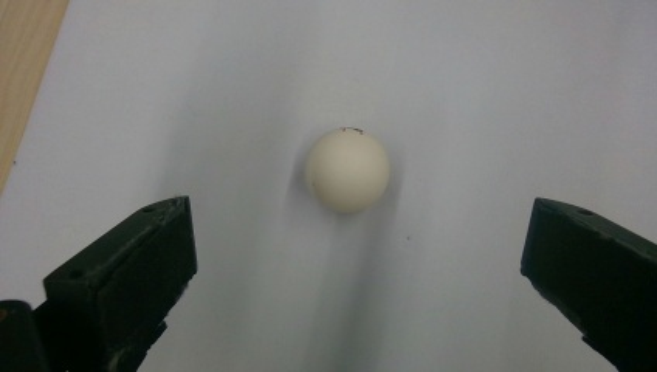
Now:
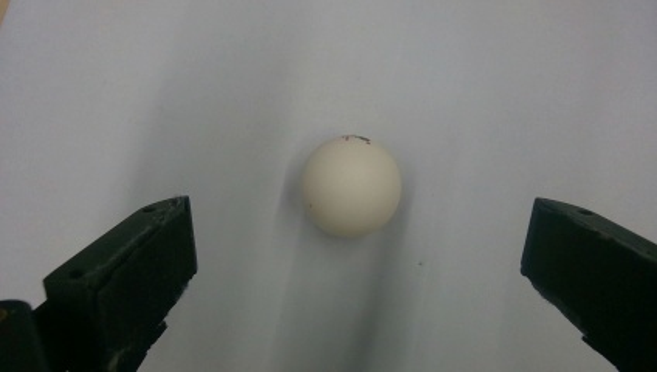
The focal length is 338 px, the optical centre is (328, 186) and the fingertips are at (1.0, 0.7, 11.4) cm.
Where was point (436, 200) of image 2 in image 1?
[423, 185]
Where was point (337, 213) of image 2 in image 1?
[332, 192]
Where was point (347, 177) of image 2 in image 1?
[342, 162]
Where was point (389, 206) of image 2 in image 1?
[378, 187]
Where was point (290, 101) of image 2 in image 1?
[298, 99]
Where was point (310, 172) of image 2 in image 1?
[311, 160]
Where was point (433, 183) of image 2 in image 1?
[420, 170]
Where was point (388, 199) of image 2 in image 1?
[377, 181]
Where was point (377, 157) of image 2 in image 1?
[368, 145]
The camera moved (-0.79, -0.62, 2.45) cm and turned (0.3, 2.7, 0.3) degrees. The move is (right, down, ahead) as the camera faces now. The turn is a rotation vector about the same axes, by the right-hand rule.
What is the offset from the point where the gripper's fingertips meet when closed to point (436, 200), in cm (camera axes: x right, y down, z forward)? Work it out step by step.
Match in image 1: (423, 185)
Lens distortion: small
Corrected for the turn = (423, 185) rotated by (-0.3, -2.7, -0.3) degrees = (406, 186)
Parallax in x = 406 − 436 = -30 px
Pixels from centre = 406 − 328 = 78 px
Depth = (focal length × move right − pixels from centre × move ahead) / parallax = (338 × (-0.79) − 78 × 2.45) / (-30) = (-267.02 − 191.1) / (-30) = -458.12 / (-30) = 15.3 cm
Right of the camera = (x − centre x) × depth / focal length = (436 − 328) × 15.3 / 338 = 4.9 cm
Down from the camera = (y − centre y) × depth / focal length = (200 − 186) × 15.3 / 338 = 0.6 cm
From the fingertips = (right, down, depth) − fingertips = (4.9, 0.6, 15.3) − (1.0, 0.7, 11.4) = (3.9, -0.1, 3.9) cm
If I closed now, would that point be between the fingertips? no
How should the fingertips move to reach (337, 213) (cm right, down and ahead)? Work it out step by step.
Match in image 1: (332, 192)
Lens distortion: small
Corrected for the turn = (332, 192) rotated by (-0.3, -2.7, -0.3) degrees = (316, 194)
Parallax in x = 316 − 337 = -21 px
Pixels from centre = 316 − 328 = -12 px
Depth = (focal length × move right − pixels from centre × move ahead) / parallax = (338 × (-0.79) − (-12) × 2.45) / (-21) = (-267.02 − (-29.4)) / (-21) = -237.62 / (-21) = 11.3 cm
Right of the camera = (x − centre x) × depth / focal length = (337 − 328) × 11.3 / 338 = 0.3 cm
Down from the camera = (y − centre y) × depth / focal length = (213 − 186) × 11.3 / 338 = 0.9 cm
From the fingertips = (right, down, depth) − fingertips = (0.3, 0.9, 11.3) − (1.0, 0.7, 11.4) = (-0.7, 0.2, -0.1) cm
If I closed now, would that point be between the fingertips? yes
